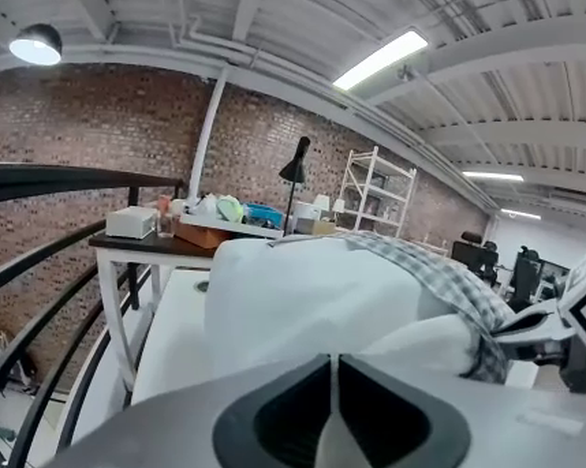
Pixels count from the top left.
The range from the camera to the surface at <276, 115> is 2.82 m.
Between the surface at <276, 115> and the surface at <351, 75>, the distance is 1.30 m.
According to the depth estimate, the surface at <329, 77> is 2.73 m from the camera.
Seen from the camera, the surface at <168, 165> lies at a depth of 2.53 m.
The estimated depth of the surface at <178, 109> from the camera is 2.42 m.
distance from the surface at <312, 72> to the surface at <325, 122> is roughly 0.87 m
